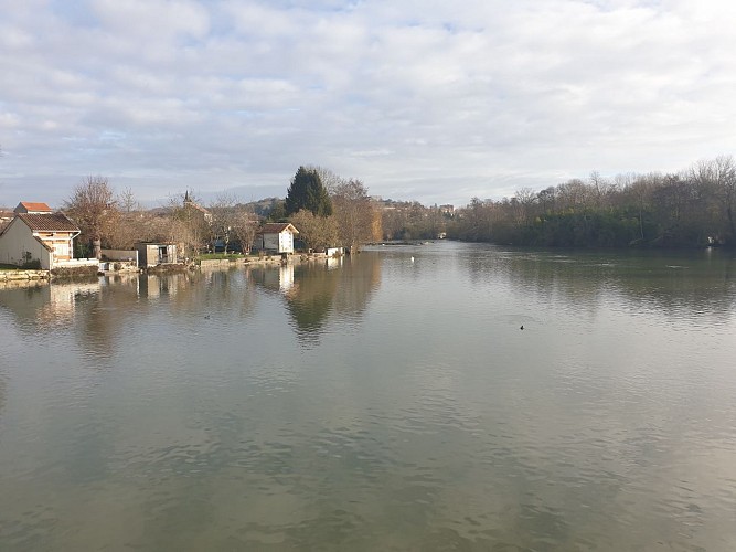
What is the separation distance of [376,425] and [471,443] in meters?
1.67

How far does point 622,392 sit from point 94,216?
3540 cm

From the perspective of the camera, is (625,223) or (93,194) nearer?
(93,194)

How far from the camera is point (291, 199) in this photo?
62844mm

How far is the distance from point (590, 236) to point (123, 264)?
191ft

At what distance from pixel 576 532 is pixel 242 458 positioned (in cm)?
475

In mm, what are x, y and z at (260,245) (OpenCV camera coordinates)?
(-10793, -3060, 55281)

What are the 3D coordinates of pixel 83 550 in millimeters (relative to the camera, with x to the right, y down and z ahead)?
(-3173, 3056, 6109)

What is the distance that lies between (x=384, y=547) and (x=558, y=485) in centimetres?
275

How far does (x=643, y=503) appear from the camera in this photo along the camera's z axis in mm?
7008

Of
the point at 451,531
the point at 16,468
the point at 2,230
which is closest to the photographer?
the point at 451,531

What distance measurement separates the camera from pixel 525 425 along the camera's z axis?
31.4 feet

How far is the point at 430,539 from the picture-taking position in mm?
6285

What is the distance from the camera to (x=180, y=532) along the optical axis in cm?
644

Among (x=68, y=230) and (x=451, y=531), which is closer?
(x=451, y=531)

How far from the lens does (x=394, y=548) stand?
616cm

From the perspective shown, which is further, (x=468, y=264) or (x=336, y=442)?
(x=468, y=264)

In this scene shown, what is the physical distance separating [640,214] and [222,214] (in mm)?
49699

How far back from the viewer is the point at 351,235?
6362 centimetres

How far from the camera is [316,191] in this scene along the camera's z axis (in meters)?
62.4

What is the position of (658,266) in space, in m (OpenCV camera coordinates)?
(21.34, -0.69, 40.31)

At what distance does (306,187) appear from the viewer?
62.4 meters

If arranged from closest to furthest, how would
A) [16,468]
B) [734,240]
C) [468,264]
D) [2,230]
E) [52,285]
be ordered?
[16,468], [52,285], [2,230], [468,264], [734,240]
